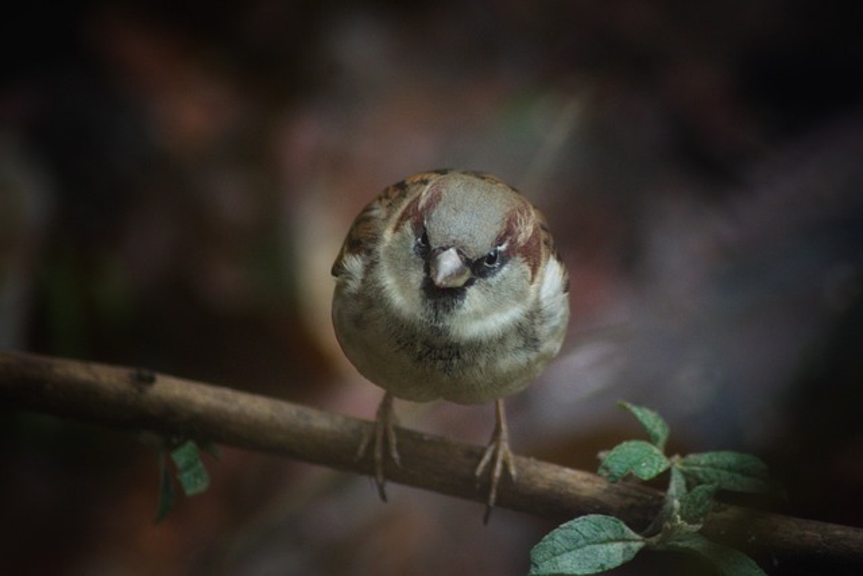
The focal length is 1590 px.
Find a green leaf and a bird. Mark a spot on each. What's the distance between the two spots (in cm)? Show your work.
Green leaf: at (726, 471), depth ≈ 37.3 cm
Bird: at (448, 302), depth ≈ 40.0 cm
Gap in the image plane ≈ 7.6 cm
Depth gap = 40.0 - 37.3 = 2.7 cm
Distance = √(gap in the image plane² + depth gap²) = √(7.6² + 2.7²) = 8.1 cm
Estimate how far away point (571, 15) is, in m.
0.549
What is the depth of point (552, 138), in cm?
54.5
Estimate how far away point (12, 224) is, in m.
0.542
